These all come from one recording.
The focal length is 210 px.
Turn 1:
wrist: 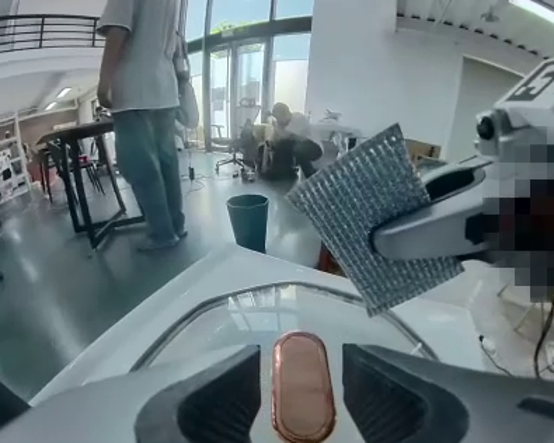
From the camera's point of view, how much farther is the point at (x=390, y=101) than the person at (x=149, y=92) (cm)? About 209 cm.
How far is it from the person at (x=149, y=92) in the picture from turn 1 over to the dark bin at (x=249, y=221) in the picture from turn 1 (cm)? About 83 cm.
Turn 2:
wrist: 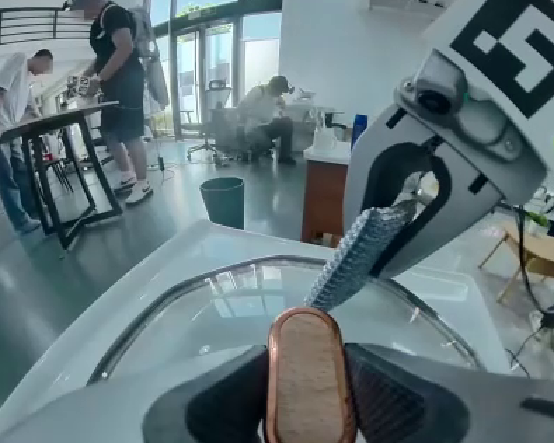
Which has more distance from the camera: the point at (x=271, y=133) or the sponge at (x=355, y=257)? The point at (x=271, y=133).
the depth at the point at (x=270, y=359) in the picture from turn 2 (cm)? About 9 cm.
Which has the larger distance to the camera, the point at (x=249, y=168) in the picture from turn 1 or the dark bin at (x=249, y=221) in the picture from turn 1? The point at (x=249, y=168) in the picture from turn 1.
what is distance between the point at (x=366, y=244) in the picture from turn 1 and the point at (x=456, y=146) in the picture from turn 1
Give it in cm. About 419 cm.
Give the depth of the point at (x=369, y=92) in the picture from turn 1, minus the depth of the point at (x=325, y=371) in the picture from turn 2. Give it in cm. 297 cm.
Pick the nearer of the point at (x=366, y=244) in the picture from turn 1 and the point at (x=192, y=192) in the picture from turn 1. The point at (x=366, y=244) in the picture from turn 1.
